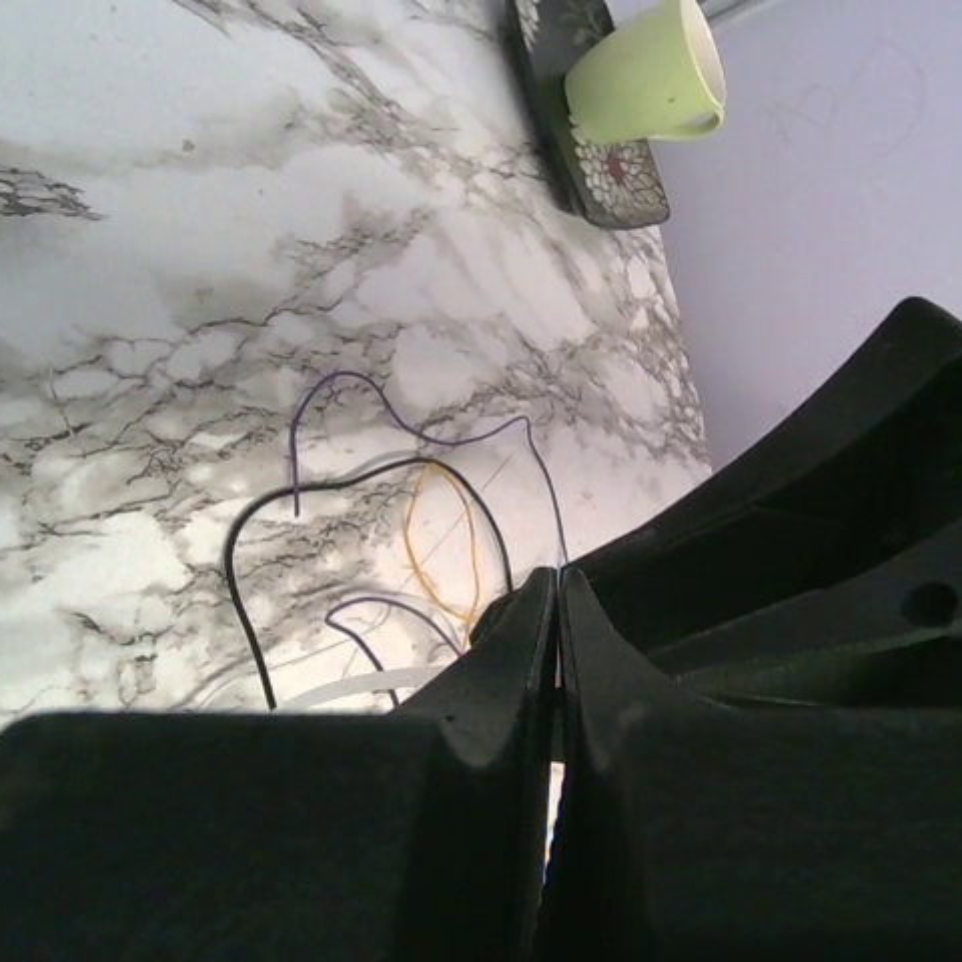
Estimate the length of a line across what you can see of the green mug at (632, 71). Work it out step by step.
Real size ≈ 11.7 cm
Edge pixels: (569, 75), (721, 67)
Size in pixels = √((721 - 569)² + (75 - 67)²) = 152 px
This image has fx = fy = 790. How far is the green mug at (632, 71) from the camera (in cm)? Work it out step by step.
Distance from the camera = focal length × real size / size in pixels = 790 × 11.7 / 152 = 60.8 cm
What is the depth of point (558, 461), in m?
0.499
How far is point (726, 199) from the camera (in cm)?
80.5
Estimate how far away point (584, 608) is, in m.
0.120
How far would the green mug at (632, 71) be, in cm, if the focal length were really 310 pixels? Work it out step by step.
Distance from the camera = focal length × real size / size in pixels = 310 × 11.7 / 152 = 23.9 cm
